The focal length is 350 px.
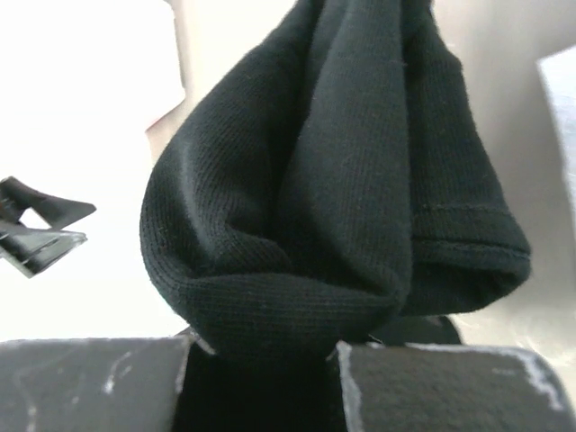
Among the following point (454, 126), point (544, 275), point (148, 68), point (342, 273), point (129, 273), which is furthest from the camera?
point (129, 273)

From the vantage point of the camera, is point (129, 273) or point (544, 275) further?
point (129, 273)

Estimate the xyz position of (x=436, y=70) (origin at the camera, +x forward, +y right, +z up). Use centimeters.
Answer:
(11.6, 4.9, 4.9)

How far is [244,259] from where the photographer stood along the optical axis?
3.21 inches

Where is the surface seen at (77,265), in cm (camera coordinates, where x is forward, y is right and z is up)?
(83.1, -50.0, -10.9)

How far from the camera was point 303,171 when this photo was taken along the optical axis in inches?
3.88

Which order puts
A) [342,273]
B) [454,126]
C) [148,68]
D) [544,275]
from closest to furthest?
[342,273]
[454,126]
[544,275]
[148,68]

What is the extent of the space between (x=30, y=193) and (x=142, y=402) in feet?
1.98

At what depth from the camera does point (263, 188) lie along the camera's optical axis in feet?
0.33

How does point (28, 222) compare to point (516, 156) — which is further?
point (28, 222)

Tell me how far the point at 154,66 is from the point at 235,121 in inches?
27.97

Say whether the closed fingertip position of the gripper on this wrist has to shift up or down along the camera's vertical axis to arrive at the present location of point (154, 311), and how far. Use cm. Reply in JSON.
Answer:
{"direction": "down", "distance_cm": 22.8}

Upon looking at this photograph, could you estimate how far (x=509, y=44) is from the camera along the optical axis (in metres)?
0.28

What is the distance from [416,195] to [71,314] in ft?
3.04

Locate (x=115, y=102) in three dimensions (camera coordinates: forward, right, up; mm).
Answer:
(866, -427, 289)

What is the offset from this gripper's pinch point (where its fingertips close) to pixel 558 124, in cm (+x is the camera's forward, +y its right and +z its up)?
(10.7, 20.2, 8.9)

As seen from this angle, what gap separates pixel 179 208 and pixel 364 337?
5.5 centimetres

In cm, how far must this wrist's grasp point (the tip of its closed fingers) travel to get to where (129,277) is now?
86.6

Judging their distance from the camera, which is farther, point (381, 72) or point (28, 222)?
point (28, 222)

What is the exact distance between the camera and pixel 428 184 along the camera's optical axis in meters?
0.10

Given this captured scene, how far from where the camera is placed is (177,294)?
7.5 cm

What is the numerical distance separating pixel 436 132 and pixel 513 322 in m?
0.27

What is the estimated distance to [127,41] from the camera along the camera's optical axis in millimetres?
756

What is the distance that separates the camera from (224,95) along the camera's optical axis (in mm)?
103

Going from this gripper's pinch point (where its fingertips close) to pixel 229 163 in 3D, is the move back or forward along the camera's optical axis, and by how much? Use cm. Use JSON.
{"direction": "back", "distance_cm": 5.5}

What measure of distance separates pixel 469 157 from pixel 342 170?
0.146ft

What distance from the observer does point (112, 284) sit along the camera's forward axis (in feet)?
2.88
